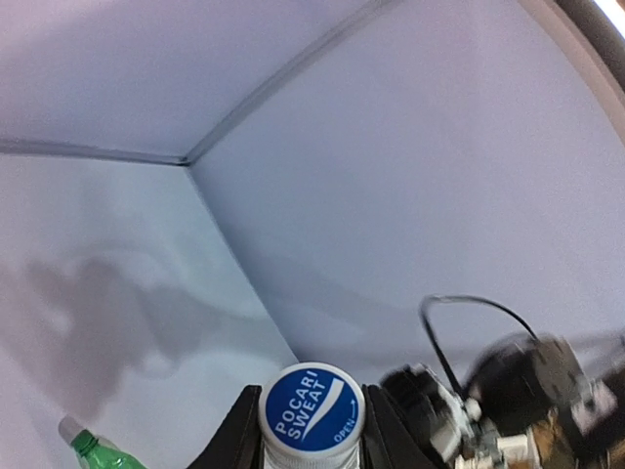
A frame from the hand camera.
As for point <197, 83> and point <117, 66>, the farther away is point <197, 83>.
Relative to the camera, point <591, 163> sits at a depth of 21.5 inches.
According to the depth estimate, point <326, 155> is 29.7 inches from the camera.
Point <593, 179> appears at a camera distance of 21.5 inches.
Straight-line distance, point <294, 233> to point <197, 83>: 16.0 inches.
